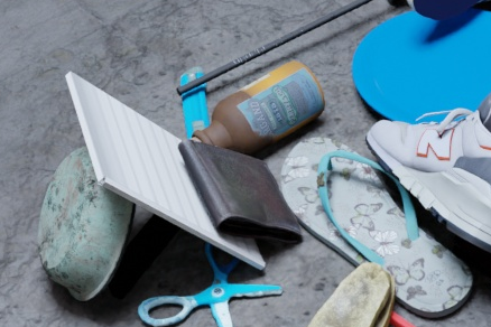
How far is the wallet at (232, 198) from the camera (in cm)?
99.0
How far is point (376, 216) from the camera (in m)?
0.979
